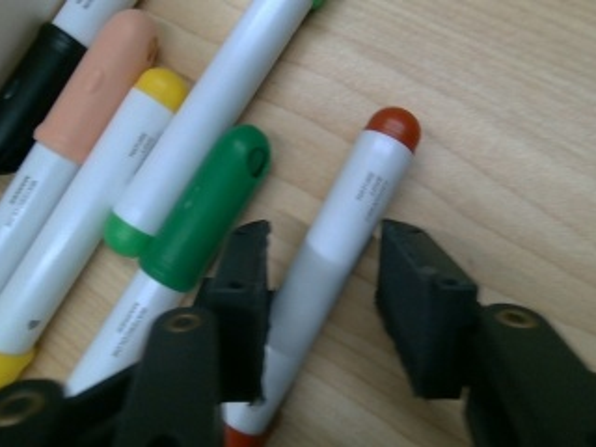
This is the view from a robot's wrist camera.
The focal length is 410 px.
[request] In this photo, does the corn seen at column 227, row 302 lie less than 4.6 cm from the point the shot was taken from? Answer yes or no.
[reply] not in the image
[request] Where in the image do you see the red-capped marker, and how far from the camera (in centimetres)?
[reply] column 343, row 224, 10.2 cm
